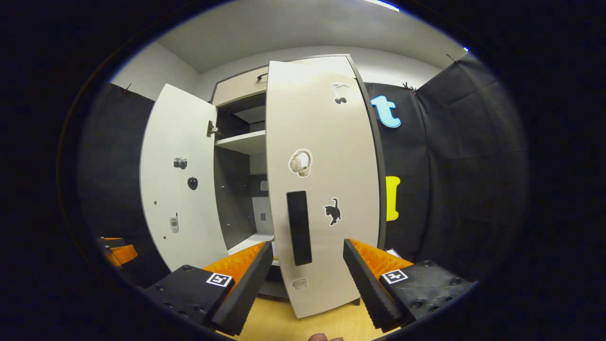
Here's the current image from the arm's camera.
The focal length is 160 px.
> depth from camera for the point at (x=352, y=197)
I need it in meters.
0.301 m
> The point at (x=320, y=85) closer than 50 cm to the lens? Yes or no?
yes
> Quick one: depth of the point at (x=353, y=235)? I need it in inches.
11.7 in
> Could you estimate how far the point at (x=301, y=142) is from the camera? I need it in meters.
0.263 m
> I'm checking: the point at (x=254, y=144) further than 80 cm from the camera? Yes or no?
no
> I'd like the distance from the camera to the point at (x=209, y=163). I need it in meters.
0.420 m
